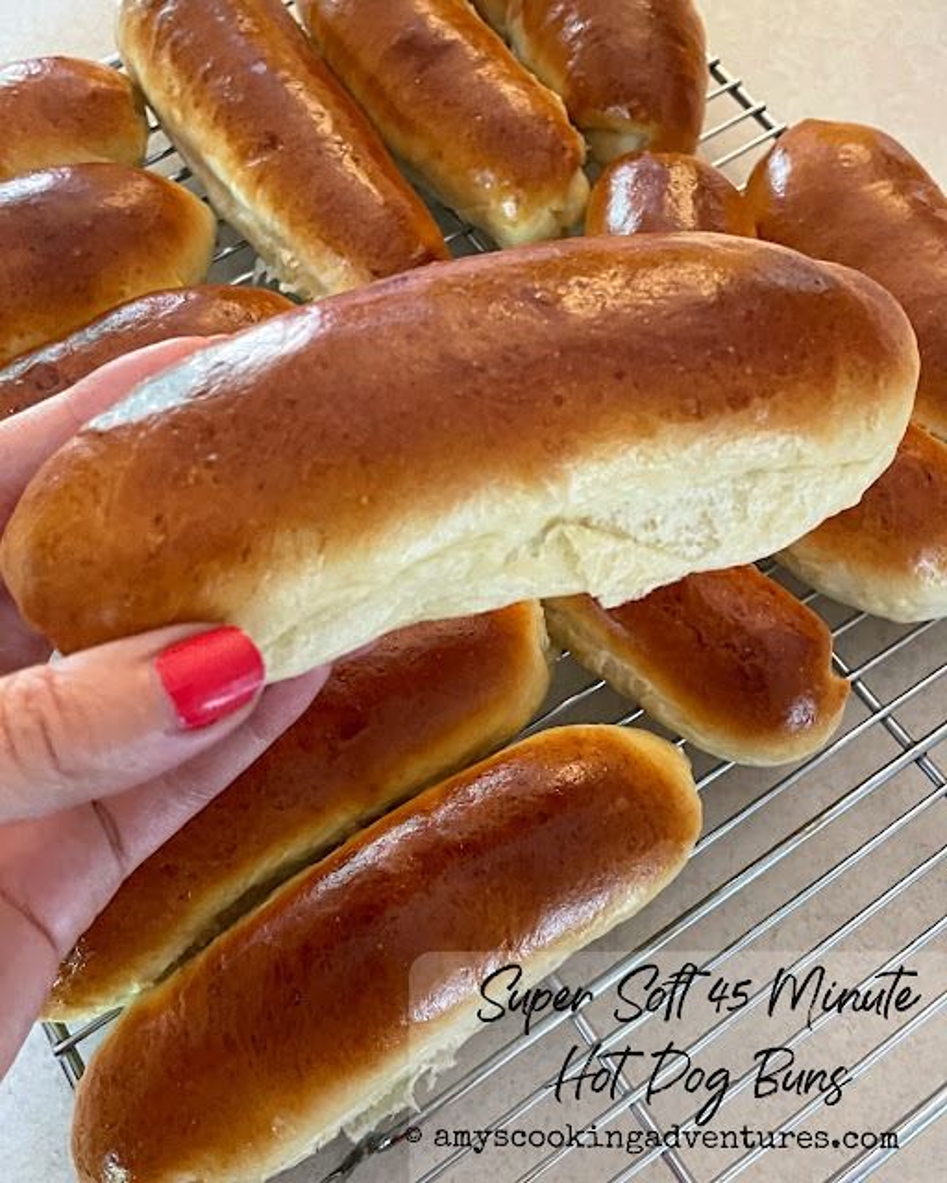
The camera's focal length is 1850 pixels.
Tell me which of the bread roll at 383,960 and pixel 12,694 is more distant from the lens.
the bread roll at 383,960

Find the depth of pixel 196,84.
462mm

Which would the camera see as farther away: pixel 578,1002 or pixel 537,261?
pixel 578,1002

